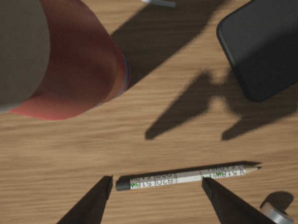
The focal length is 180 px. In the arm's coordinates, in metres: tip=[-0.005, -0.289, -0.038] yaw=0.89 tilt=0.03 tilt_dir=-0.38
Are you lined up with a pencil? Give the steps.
Pencil: at (183, 177)
Where the gripper would land: (154, 156)
Offset right in the image ≈ 0.027 m
Offset up in the image ≈ -0.016 m
Image right, in the arm's axes = (cos(yaw), sin(yaw)) = (cos(0.89), sin(0.89)) = (0.629, 0.777)
Image up, in the arm's axes = (-sin(yaw), cos(yaw)) = (-0.777, 0.629)
Move = offset right × image right + offset up × image up = 0.027 × (0.629, 0.777) + (-0.016) × (-0.777, 0.629) = (0.029, 0.011) m
Target = tip + move = (-0.005, -0.289) + (0.029, 0.011) = (0.024, -0.278) m
Length of the move = √(0.029² + 0.011²) = 0.031 m
Lined up (within 0.02 m)? 0.031 ≥ 0.02, so no
